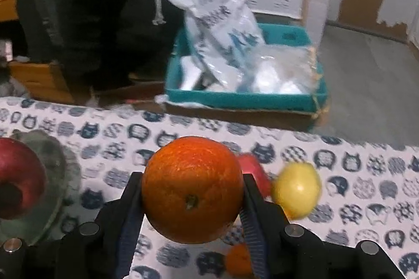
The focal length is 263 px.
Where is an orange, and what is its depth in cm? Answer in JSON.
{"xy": [194, 189], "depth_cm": 8.9}
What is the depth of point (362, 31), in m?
1.39
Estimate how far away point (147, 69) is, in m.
0.93
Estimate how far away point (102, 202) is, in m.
0.35
